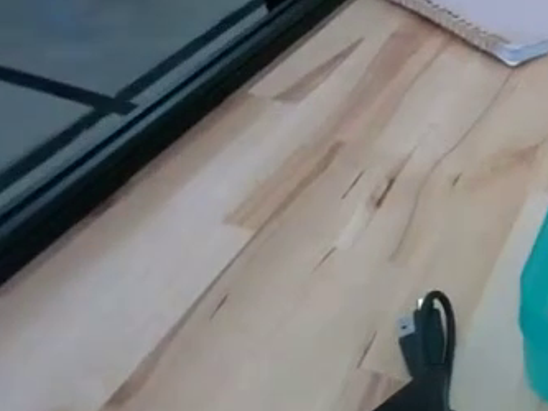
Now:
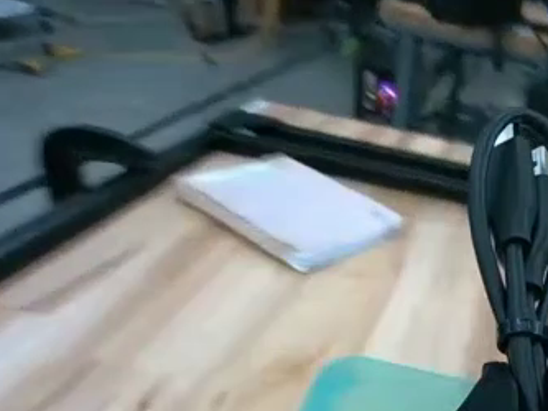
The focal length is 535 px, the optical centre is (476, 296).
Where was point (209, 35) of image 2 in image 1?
out of view
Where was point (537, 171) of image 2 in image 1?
moved
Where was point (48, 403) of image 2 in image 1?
[313, 174]
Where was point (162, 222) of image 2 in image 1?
[373, 20]
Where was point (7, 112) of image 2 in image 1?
out of view
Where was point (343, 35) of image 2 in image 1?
out of view
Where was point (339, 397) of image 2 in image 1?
out of view
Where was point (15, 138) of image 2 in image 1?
out of view
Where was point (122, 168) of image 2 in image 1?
out of view
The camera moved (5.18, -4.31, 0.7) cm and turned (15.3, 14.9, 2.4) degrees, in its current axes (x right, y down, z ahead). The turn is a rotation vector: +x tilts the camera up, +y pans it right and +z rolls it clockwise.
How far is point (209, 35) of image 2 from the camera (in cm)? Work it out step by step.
Same point in image 1: out of view, so can't triangulate
Estimated depth: about 374.6 cm
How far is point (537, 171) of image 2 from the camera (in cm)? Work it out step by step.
Same point in image 1: it moved, so can't triangulate
Estimated depth: about 12.6 cm
